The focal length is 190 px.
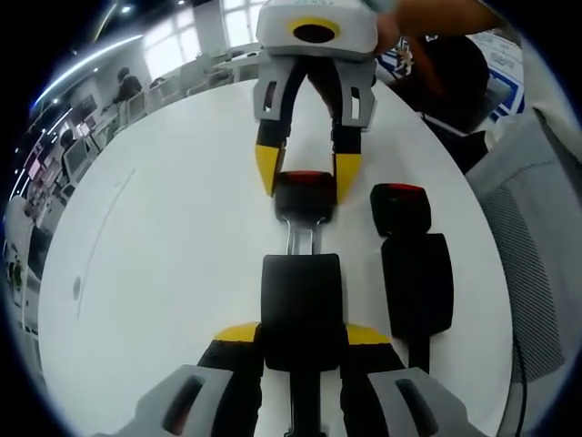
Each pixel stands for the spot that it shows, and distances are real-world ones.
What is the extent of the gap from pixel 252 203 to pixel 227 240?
0.149ft

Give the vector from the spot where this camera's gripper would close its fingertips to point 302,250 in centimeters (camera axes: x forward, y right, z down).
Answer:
(4.1, 0.0, -4.3)

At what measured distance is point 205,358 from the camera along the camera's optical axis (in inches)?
2.52

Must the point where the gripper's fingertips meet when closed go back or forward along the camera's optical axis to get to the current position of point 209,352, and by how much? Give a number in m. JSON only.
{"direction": "back", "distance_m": 0.046}

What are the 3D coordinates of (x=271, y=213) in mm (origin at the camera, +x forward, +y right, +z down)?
(179, -25, -17)

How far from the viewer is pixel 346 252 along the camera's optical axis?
15.4 cm

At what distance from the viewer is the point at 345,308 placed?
0.131 m

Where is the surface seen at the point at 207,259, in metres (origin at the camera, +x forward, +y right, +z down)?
(0.158, -0.081, 0.024)

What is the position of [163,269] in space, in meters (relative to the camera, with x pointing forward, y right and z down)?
(0.154, -0.134, 0.037)

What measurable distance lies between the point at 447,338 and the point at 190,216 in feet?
0.903

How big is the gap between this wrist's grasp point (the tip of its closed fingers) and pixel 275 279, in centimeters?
3.4

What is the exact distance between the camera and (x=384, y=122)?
268 millimetres

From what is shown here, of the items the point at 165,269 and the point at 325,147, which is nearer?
the point at 165,269

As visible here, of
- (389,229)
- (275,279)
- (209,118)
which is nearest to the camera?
(275,279)

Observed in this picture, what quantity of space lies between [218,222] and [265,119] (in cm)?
10.5

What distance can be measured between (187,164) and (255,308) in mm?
227

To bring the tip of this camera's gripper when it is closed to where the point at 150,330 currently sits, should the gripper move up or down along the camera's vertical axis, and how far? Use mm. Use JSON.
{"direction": "down", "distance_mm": 33}

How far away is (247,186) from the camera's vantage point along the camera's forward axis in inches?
7.85

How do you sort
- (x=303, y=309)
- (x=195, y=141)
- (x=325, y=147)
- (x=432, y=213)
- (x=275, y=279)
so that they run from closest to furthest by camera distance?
(x=303, y=309), (x=275, y=279), (x=432, y=213), (x=325, y=147), (x=195, y=141)

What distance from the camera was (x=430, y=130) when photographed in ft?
0.864

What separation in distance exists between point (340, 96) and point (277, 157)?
76 millimetres

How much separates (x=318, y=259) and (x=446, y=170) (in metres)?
0.238

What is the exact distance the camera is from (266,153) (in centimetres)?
15.5

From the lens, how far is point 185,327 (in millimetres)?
126

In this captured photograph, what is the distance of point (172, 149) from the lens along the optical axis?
26.9 cm

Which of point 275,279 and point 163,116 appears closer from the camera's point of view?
point 275,279

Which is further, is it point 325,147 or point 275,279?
point 325,147
